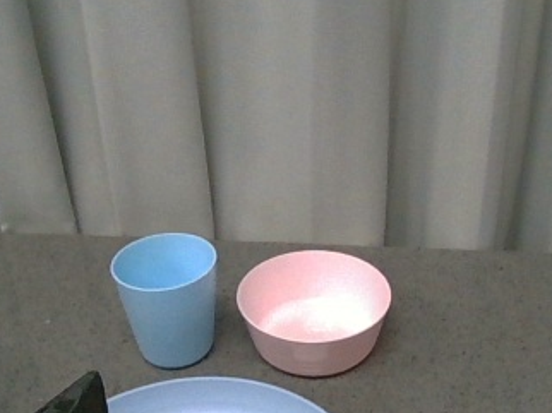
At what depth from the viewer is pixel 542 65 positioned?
2.025ft

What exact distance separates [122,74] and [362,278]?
0.906 feet

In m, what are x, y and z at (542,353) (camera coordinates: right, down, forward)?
(0.211, 0.117, 0.522)

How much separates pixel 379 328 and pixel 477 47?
25.6 centimetres

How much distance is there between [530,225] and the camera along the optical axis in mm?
685

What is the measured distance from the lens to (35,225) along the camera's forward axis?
2.372 ft

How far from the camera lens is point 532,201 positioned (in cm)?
67.4

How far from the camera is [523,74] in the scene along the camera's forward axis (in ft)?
2.021

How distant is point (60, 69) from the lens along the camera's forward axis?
0.651 metres

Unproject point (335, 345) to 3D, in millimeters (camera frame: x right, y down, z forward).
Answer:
(43, 100, 486)

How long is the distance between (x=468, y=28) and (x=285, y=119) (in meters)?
0.178

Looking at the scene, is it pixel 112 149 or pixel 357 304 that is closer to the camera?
pixel 357 304

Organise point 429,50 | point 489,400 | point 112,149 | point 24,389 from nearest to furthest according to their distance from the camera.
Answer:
point 489,400, point 24,389, point 429,50, point 112,149

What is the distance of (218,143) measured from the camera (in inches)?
26.24

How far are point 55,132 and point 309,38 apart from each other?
27.5cm

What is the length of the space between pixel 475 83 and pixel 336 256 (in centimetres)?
19.6

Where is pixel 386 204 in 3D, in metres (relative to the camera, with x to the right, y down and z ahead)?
(0.112, -0.001, 0.684)

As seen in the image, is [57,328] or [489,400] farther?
[57,328]

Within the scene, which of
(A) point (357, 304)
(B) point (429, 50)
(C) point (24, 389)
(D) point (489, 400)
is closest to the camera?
(D) point (489, 400)

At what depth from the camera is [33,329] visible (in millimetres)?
582

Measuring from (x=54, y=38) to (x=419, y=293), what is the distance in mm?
403

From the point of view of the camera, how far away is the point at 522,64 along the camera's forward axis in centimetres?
60.8

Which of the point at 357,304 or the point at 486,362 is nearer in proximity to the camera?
the point at 486,362
